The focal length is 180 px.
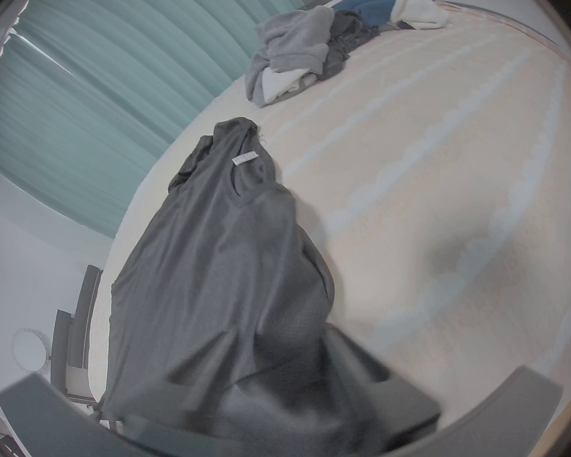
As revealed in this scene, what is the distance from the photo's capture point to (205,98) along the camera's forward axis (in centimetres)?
112.0

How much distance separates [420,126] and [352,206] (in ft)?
0.317

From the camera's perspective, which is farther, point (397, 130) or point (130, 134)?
point (130, 134)

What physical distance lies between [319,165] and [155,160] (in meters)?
1.801

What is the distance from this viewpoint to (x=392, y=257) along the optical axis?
93 mm

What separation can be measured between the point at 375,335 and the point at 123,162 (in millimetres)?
2054

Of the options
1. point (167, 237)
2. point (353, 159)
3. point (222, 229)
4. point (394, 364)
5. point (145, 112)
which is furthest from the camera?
point (145, 112)

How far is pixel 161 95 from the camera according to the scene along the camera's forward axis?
38.23 inches

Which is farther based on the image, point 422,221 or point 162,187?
point 162,187

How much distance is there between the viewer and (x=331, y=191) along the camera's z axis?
13.7 centimetres

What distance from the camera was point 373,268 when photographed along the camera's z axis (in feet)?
0.317

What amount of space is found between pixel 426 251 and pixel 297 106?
25.0cm

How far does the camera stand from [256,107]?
1.068ft

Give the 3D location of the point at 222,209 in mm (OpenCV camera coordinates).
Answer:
(-83, -25, 223)

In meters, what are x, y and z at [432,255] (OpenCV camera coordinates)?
(0.082, 0.014, 0.081)

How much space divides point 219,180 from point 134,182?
1884mm

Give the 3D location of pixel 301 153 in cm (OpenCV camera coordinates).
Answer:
(1.7, -7.9, 17.7)

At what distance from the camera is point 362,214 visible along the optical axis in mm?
116

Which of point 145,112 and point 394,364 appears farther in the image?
point 145,112

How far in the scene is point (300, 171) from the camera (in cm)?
16.5

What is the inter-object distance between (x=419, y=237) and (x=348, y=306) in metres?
0.058

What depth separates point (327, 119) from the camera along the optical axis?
0.593 feet

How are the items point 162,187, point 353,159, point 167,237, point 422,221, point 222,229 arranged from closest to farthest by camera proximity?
point 422,221, point 353,159, point 222,229, point 167,237, point 162,187
